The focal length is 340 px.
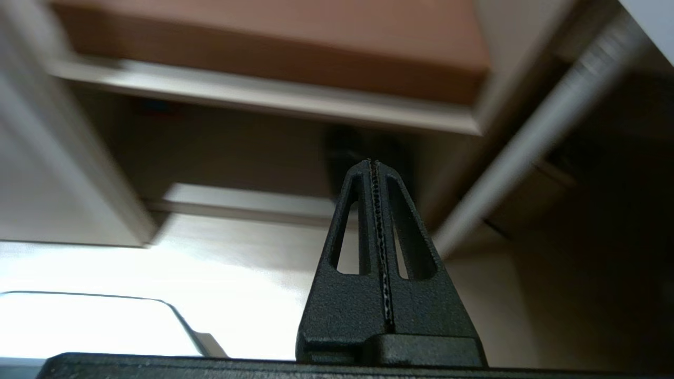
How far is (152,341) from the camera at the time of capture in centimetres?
50.3

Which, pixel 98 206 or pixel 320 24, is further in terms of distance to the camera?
pixel 98 206

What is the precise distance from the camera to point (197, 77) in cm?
54.9

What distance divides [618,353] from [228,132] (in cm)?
115.8

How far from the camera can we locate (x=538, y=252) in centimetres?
95.2

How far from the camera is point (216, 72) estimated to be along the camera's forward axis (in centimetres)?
55.7

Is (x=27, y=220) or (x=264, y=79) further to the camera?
(x=27, y=220)

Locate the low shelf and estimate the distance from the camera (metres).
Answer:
(263, 95), 0.551 metres

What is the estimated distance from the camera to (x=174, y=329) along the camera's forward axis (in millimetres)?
520

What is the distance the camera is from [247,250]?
0.841 metres

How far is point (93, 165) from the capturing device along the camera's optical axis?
1.839 feet

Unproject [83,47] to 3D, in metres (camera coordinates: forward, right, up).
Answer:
(0.528, -0.399, 0.230)

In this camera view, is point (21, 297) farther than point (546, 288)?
No

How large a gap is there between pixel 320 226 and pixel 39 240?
643 millimetres

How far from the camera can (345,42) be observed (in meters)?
0.514

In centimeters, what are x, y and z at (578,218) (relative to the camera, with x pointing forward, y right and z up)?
(102.9, 73.8, -7.5)

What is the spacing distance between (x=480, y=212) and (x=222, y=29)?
54.3cm

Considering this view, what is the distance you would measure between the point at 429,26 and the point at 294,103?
0.259m
